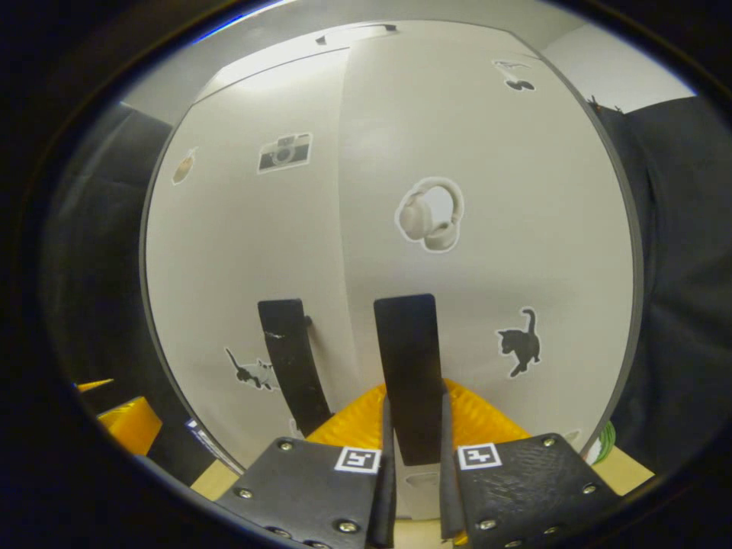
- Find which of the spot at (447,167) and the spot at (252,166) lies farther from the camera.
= spot at (252,166)
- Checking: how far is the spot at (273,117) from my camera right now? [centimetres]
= 17.1
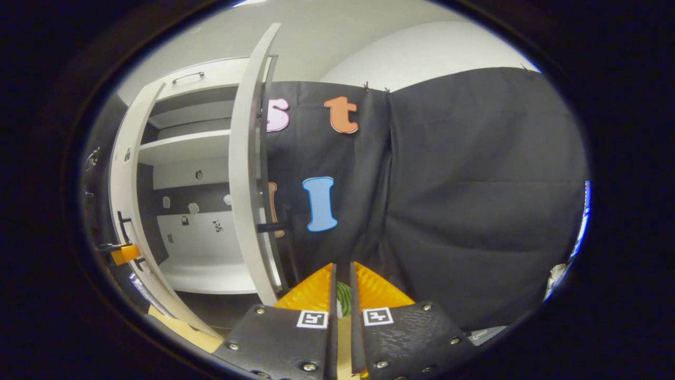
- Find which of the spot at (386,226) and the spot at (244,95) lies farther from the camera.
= spot at (386,226)
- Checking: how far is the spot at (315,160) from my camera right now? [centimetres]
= 77.9
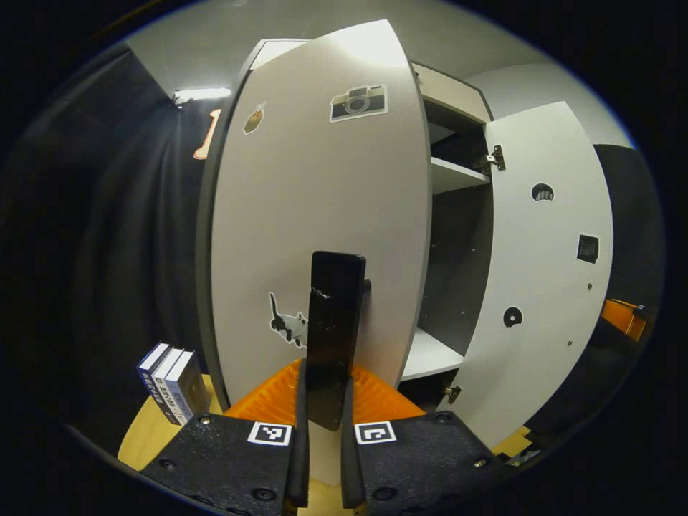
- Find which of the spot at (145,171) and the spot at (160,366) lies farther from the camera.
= spot at (145,171)
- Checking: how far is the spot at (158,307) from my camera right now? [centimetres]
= 34.1
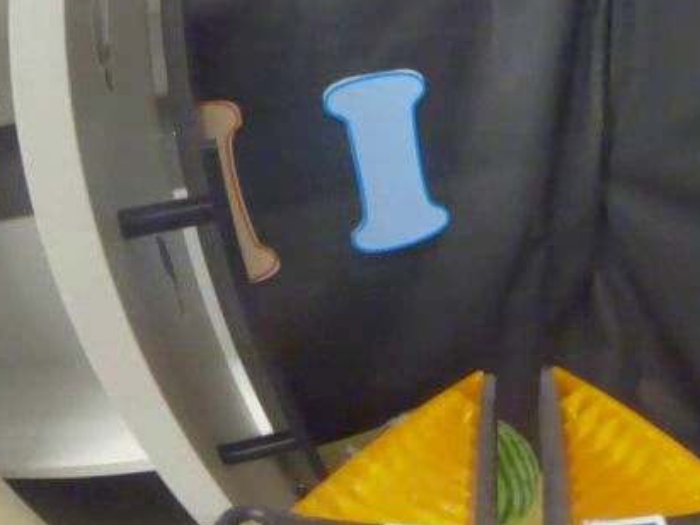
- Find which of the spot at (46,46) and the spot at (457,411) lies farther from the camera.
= spot at (457,411)
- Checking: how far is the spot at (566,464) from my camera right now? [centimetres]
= 9.9
